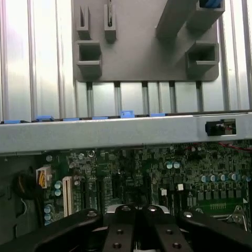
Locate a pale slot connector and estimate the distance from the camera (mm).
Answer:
(67, 194), 258 mm

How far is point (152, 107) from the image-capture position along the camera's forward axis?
0.30 meters

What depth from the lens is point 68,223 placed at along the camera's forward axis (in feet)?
0.30

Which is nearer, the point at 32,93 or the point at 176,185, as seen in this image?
the point at 176,185

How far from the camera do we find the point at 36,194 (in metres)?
0.22

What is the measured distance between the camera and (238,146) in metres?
0.28

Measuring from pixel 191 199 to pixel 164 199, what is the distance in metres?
0.04

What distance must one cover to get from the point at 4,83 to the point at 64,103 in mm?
89

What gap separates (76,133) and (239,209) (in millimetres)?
263

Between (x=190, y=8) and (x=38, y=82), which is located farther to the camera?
(x=38, y=82)

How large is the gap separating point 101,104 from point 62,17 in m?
0.14

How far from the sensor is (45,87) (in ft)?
0.97

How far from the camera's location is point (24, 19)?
0.30 m

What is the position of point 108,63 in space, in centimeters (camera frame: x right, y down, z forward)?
(-2.4, -8.8, 29.5)

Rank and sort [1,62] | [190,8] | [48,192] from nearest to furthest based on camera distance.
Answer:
[190,8] < [48,192] < [1,62]

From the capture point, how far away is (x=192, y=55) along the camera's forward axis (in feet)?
0.96

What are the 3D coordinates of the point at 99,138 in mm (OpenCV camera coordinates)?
(-16, 7, 124)

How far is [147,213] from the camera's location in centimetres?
10.6
